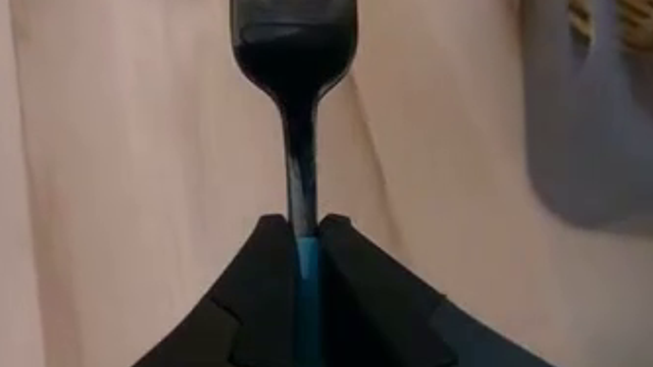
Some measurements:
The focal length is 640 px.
Query: Is pixel 295,20 less than 24 cm away from where the picture was taken? Write 1 for yes and 0 for no.
Result: 1
Query: Guess how far pixel 614,32 is from the lens. Report lengths in centimeters. Round it. Digits only.
Result: 19
Query: Straight-line distance, pixel 206,230 to pixel 614,32? Report lengths in centimeters. Round it. Digits only.
Result: 15
Query: Give the depth of pixel 132,185 relative to the camera. Report lengths in centimeters. Round it. Digits only.
Result: 25
Query: How far does the camera sit from pixel 206,230? Report lengths in centimeters. Round it. Digits only.
Result: 24
